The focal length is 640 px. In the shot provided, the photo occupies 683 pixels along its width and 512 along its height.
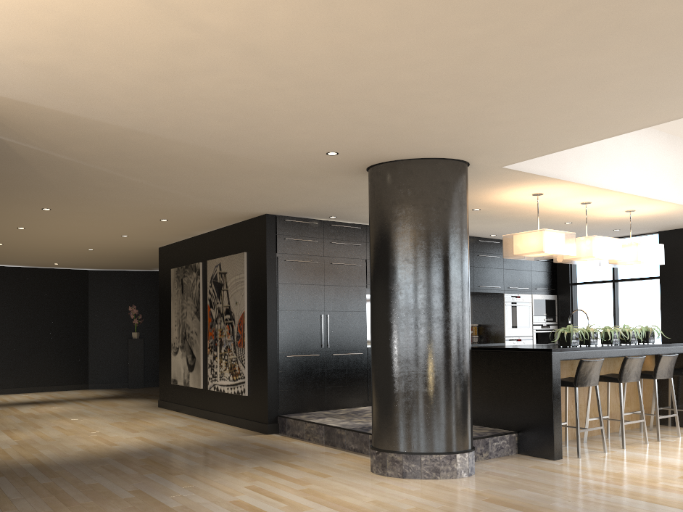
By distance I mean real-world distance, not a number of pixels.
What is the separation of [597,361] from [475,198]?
221 cm

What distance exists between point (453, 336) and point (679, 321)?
586cm

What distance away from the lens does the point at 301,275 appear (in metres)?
8.21

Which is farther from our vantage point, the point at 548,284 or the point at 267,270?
the point at 548,284

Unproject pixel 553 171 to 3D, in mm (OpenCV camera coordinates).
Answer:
(2076, -820, 6403)

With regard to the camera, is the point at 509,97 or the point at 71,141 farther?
the point at 71,141

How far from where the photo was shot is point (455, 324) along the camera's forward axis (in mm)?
5476

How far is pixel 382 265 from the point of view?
563 centimetres

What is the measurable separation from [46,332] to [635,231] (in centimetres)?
1188

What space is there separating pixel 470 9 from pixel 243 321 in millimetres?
5888

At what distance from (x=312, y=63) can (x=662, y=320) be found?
326 inches

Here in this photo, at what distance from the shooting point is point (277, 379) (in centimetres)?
787

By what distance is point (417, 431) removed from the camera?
5341mm

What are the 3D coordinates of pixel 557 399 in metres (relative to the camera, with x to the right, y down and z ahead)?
(2.09, 1.38, 6.11)

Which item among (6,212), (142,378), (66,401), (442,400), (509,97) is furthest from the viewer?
(142,378)

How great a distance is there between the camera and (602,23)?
3.23 metres

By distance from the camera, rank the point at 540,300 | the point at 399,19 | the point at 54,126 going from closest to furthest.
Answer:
the point at 399,19, the point at 54,126, the point at 540,300

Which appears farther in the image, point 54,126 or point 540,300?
point 540,300

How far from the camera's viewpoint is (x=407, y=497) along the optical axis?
4.69m

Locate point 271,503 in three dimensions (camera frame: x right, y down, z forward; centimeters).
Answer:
(-51, 182, 456)

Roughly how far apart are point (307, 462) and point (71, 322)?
1004 centimetres

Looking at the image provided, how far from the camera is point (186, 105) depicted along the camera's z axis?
4233mm

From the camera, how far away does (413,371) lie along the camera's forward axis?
17.7 feet
